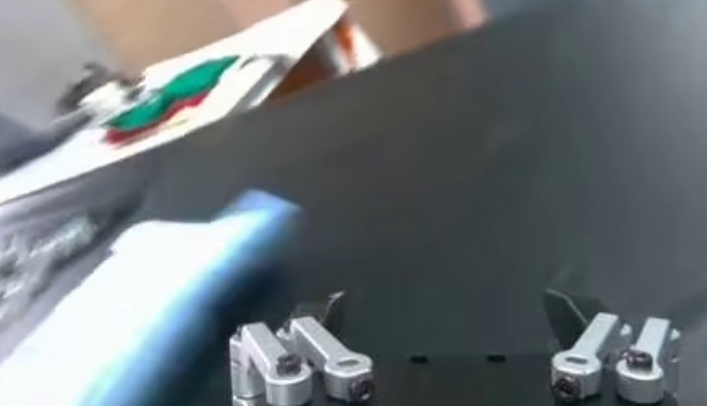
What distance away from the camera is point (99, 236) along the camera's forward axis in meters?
0.64

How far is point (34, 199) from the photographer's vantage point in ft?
2.77

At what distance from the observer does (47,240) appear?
2.225 feet

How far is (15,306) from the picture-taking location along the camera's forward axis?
544mm

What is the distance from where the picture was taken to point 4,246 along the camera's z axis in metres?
0.70
